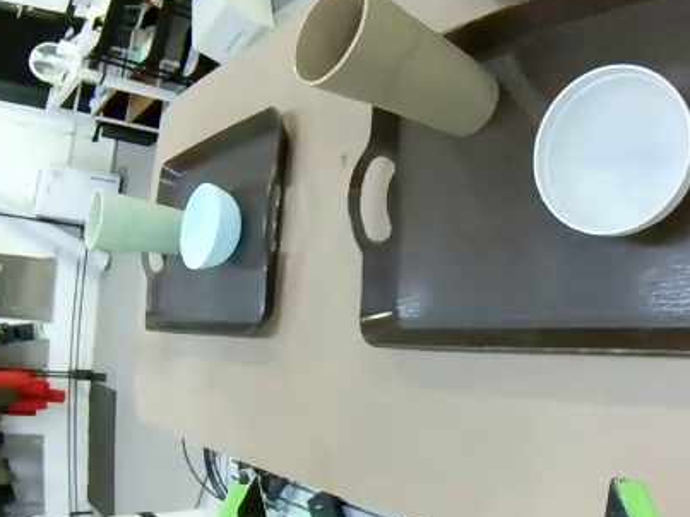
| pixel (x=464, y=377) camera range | 21.3 inches |
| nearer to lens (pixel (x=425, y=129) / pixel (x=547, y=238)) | pixel (x=547, y=238) |
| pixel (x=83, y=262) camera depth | 158.7 inches |
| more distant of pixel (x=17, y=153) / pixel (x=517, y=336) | pixel (x=17, y=153) |
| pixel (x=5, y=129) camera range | 146.8 inches |
